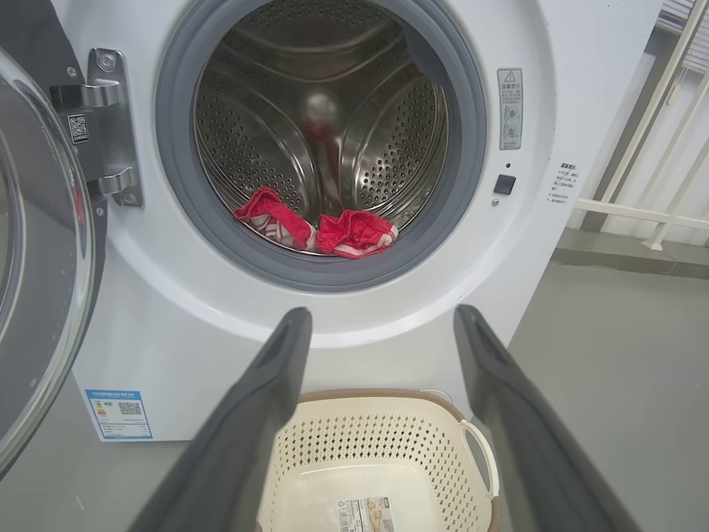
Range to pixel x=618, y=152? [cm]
about 144.7cm
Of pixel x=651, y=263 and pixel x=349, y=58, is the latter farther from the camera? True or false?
false
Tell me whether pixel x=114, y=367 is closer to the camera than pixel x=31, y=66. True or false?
false
